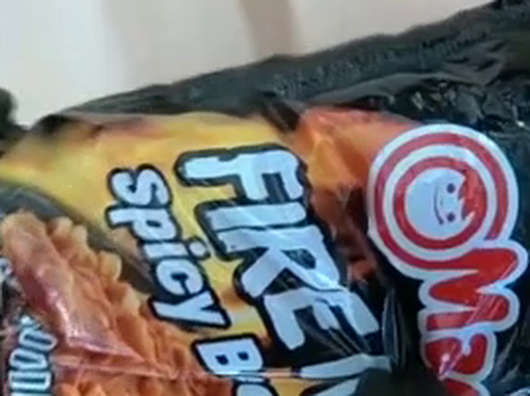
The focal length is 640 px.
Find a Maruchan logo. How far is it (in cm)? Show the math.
Location: (442, 192)
Edges: (402, 272), (527, 255)
Size in pixels = √((527 − 402)² + (272 − 255)²) = 126 px
Real size ≈ 1.9 cm
Distance = focal length × real size / size in pixels = 640 × 1.9 / 126 = 9.7 cm
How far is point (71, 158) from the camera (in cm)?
10.0
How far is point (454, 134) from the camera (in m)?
0.093
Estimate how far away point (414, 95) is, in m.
0.095
